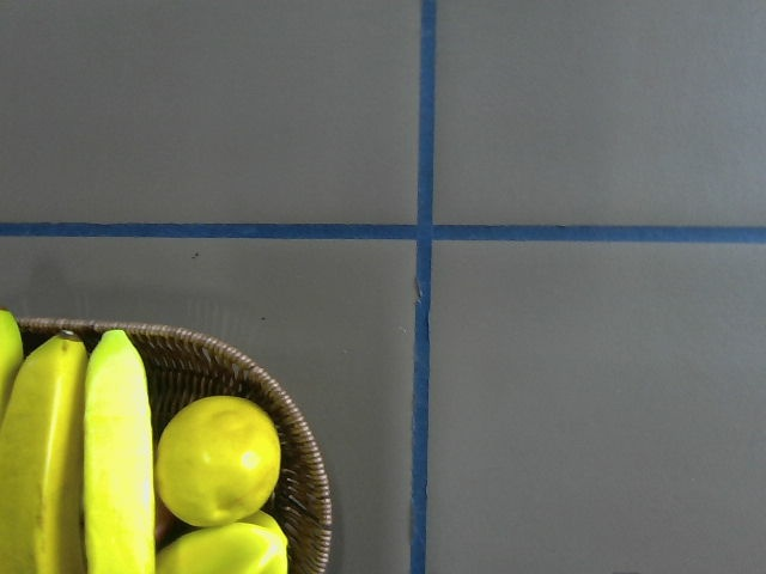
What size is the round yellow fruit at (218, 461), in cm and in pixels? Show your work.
True span ≈ 7.2 cm
Opposite edges: (218, 396), (218, 525)
Span in the image = 525 - 396 = 129 px
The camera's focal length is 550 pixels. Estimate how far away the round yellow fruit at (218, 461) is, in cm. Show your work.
Distance = focal length × true span / span in the image = 550 × 7.2 / 129 = 30.7 cm
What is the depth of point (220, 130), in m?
0.383
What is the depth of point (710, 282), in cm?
34.6
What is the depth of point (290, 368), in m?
0.378
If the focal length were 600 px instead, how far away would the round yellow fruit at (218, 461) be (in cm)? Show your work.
Distance = focal length × true span / span in the image = 600 × 7.2 / 129 = 33.5 cm
